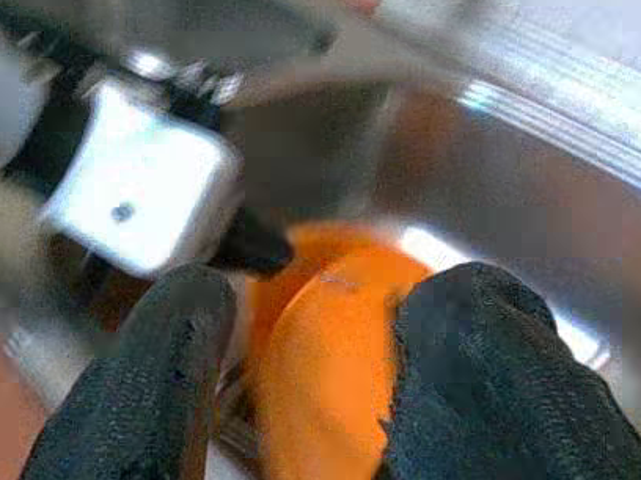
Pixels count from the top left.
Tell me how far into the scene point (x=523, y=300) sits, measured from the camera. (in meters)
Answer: 0.092
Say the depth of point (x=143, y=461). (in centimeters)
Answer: 5.9
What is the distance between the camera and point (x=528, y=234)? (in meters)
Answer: 0.508
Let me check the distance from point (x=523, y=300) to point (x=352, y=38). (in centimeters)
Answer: 49.5
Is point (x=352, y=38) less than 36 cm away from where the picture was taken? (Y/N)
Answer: N.
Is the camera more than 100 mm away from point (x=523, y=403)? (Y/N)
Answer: N.
